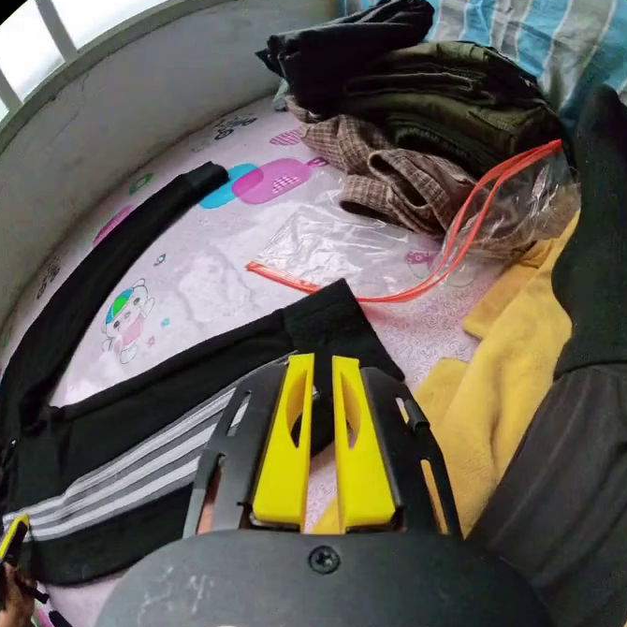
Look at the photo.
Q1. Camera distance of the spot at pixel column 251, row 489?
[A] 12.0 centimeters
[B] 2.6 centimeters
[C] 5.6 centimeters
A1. C

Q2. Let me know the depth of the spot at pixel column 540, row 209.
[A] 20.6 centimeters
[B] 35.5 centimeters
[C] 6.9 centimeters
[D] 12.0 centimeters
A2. A

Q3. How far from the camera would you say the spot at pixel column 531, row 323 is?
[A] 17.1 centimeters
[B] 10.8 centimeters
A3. A

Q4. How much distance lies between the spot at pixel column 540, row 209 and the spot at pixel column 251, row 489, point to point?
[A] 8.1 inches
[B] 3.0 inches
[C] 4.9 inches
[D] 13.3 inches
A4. D

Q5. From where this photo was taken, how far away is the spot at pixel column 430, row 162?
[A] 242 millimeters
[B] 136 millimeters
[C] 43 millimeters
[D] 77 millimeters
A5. A

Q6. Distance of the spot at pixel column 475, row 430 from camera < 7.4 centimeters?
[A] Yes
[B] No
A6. B

